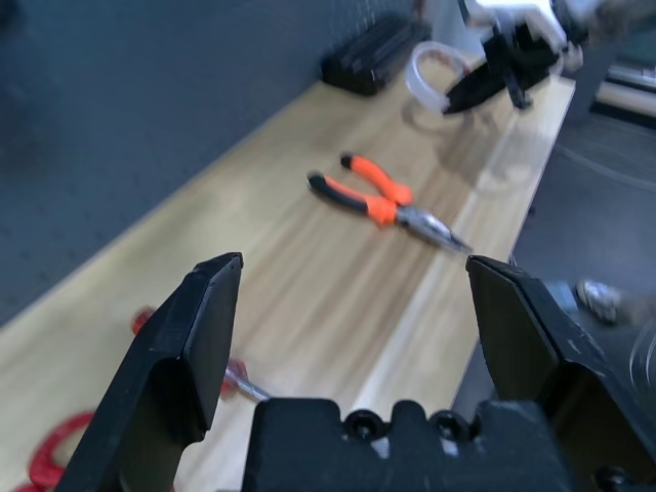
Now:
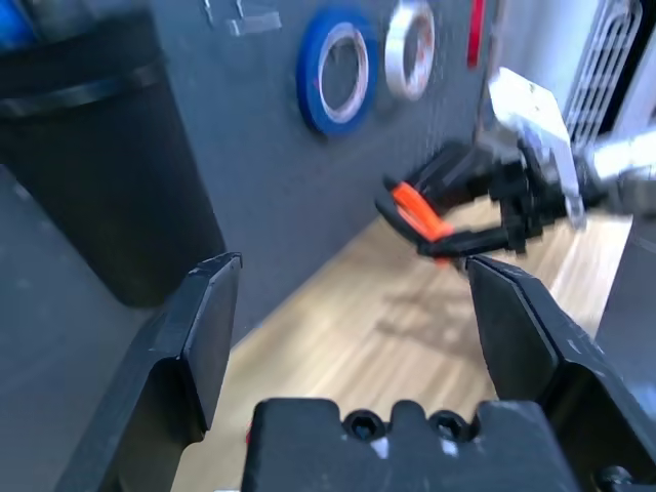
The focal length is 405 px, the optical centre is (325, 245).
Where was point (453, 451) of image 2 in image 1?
on the gripper
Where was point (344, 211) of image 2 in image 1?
[258, 76]
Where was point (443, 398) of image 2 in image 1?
[369, 273]
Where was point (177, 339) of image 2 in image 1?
on the gripper
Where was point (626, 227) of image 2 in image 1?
[564, 105]
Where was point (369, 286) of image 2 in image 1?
[289, 164]
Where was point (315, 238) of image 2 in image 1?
[221, 104]
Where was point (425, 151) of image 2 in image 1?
[357, 21]
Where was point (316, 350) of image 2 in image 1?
[225, 231]
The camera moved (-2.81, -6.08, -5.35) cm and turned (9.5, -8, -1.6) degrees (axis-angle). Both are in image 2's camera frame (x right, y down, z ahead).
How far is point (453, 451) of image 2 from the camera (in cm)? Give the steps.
In image 1: it moves with the camera, so can't triangulate
Estimated depth ≈ 5.5 cm
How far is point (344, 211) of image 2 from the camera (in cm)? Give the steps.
In image 1: (258, 76)
Lens distortion: small
Corrected for the turn = (258, 76) rotated by (-9.5, 8, 1.6) degrees = (321, 151)
Parallax in y = 151 - 211 = -60 px
Pixels from centre = 151 - 245 = -94 px
Depth = (focal length * move down - pixels from centre * move ahead) / parallax = (405 * (-6.08) - (-94) * (-5.35)) / (-60) = (-2462.4 - 502.9) / (-60) = -2965.3 / (-60) = 49.4 cm
